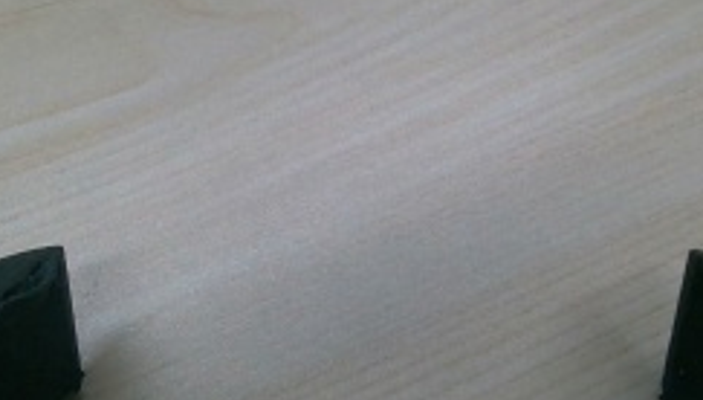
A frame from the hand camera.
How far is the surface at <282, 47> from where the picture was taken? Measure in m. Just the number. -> 0.13
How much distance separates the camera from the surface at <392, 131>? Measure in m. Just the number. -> 0.12
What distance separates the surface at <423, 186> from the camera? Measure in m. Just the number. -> 0.12
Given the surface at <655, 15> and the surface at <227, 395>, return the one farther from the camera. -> surface at <655, 15>
